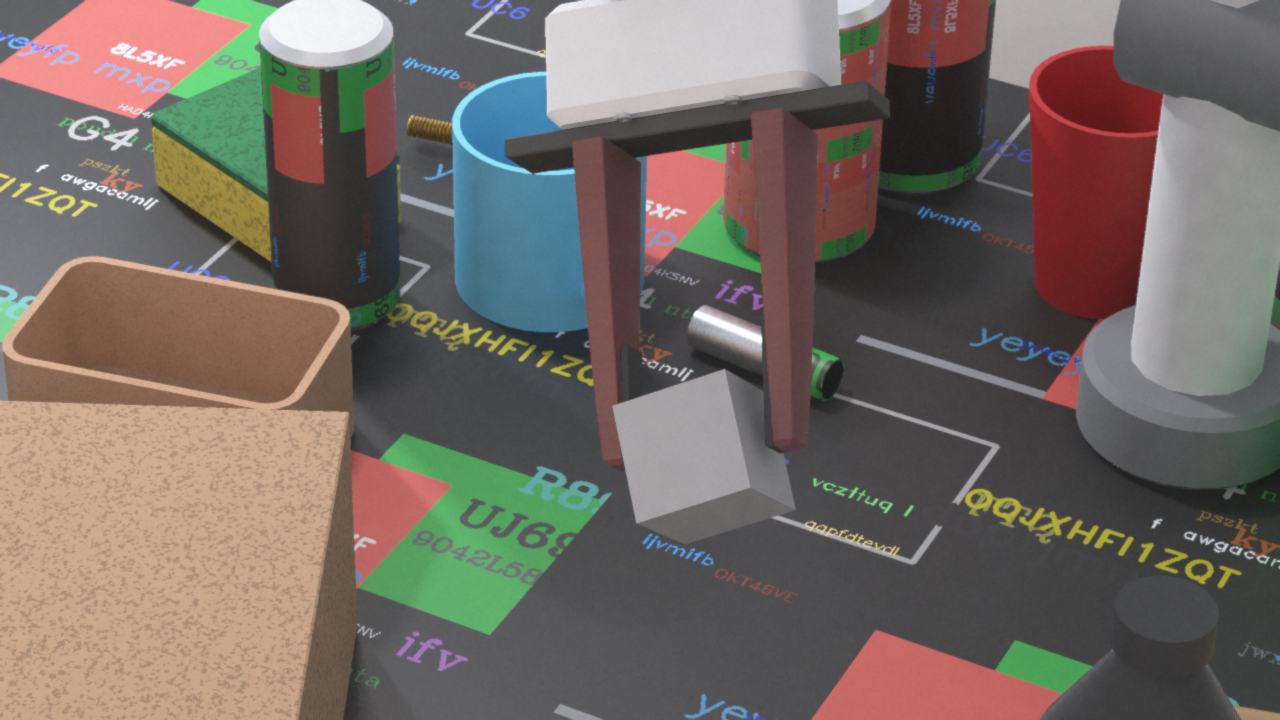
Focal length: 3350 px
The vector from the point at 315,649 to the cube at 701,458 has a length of 0.22 meters.
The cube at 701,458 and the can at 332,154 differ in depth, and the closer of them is the cube.
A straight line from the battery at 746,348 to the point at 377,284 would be 0.15 meters long.
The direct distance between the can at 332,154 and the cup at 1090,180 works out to 0.31 meters.
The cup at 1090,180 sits 1.36 meters from the camera.
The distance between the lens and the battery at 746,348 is 1.36 meters.
